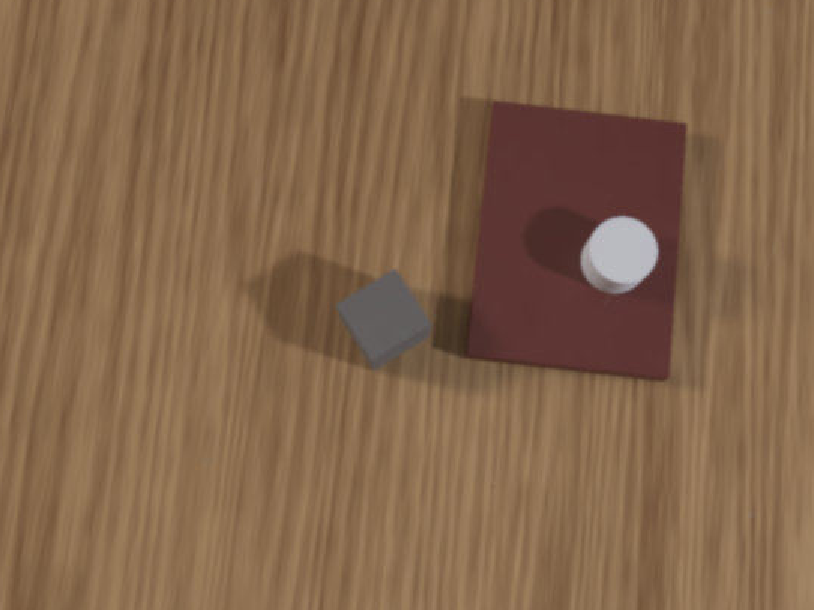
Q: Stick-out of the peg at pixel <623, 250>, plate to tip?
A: About 2.6 cm
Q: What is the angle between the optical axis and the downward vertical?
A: About 13 degrees
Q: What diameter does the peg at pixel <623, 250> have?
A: About 4.0 cm
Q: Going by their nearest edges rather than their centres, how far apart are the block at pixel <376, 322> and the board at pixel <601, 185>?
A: About 2.3 cm
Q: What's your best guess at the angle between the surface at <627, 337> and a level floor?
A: About 0 degrees
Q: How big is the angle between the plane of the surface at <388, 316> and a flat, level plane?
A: About 0 degrees
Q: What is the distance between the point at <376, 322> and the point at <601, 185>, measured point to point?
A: About 17.0 cm
